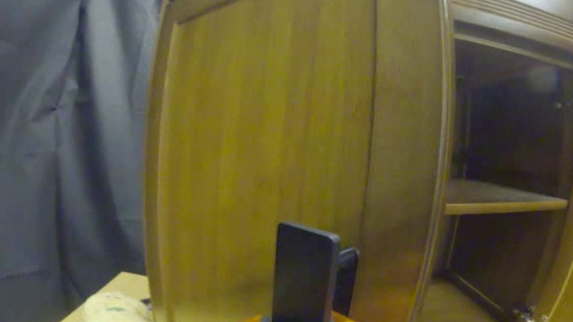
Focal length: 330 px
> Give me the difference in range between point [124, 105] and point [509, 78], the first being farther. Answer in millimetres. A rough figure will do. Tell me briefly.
527 mm farther.
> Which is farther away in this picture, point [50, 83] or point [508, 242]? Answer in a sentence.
Point [50, 83] lies farther out.
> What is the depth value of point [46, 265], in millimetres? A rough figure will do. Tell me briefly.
Looks like 820 mm.
